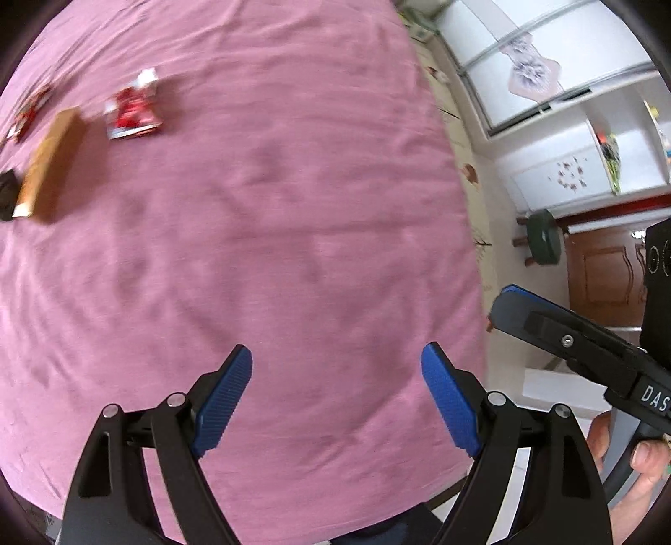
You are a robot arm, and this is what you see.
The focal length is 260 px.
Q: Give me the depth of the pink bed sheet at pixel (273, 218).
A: Roughly 218 millimetres from the viewpoint.
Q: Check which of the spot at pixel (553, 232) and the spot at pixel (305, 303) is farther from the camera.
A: The spot at pixel (553, 232) is more distant.
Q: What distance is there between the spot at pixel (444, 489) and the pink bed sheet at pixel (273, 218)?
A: It comes to 422 millimetres.
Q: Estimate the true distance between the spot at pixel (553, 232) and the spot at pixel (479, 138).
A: 702 millimetres or so.
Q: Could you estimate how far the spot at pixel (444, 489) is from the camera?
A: Estimated at 260 millimetres.
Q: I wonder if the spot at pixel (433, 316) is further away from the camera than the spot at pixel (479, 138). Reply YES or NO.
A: NO.
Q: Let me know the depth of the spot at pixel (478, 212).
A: Roughly 1116 millimetres.
